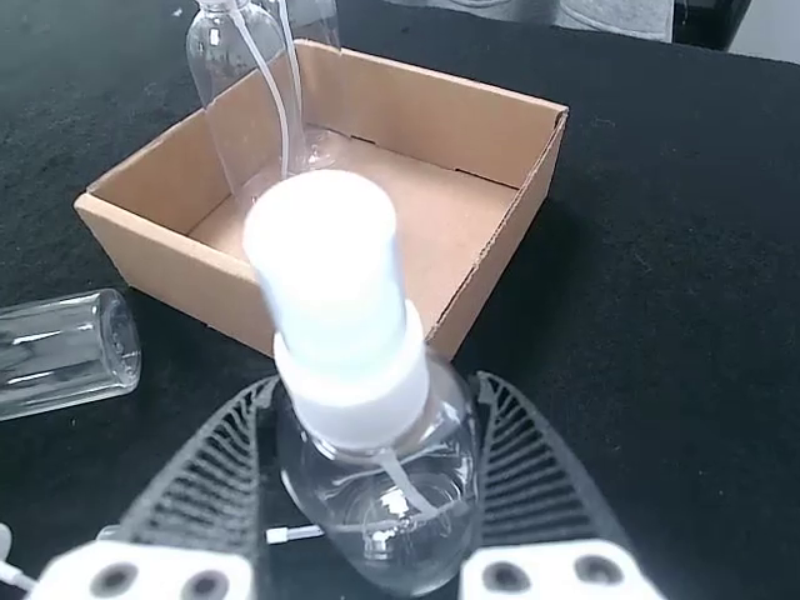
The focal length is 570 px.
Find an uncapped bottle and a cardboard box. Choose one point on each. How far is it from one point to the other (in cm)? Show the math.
Uncapped bottle: pixel (63, 351), depth ≈ 20.7 cm
Cardboard box: pixel (164, 256), depth ≈ 21.6 cm
Gap in the image plane ≈ 4.8 cm
Depth gap = 21.6 - 20.7 = 0.9 cm
Total distance = √(gap in the image plane² + depth gap²) = √(4.8² + 0.9²) = 4.9 cm
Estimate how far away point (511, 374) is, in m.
0.225
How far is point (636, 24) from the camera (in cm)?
57.3
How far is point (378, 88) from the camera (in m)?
0.298
